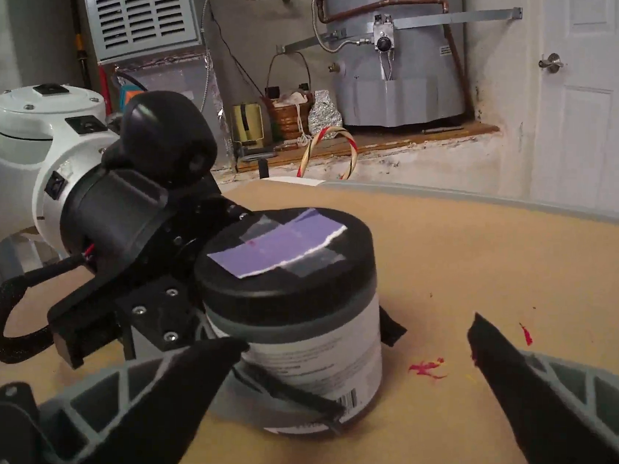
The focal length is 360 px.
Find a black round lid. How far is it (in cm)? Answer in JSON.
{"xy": [272, 298], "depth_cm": 11.4}
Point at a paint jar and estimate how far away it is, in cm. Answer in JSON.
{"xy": [305, 315], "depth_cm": 11.8}
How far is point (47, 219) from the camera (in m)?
0.191
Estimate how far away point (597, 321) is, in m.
0.197
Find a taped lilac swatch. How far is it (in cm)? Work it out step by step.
Position in the image: (301, 237)
Endpoints: (226, 269), (333, 221)
Span in pixels = sqrt((333 - 226)^2 + (269 - 221)^2) = 117 px
Physical span ≈ 4.8 cm
Depth = focal length * physical span / span in pixels = 360 * 4.8 / 117 = 14.8 cm
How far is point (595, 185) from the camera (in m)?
1.155
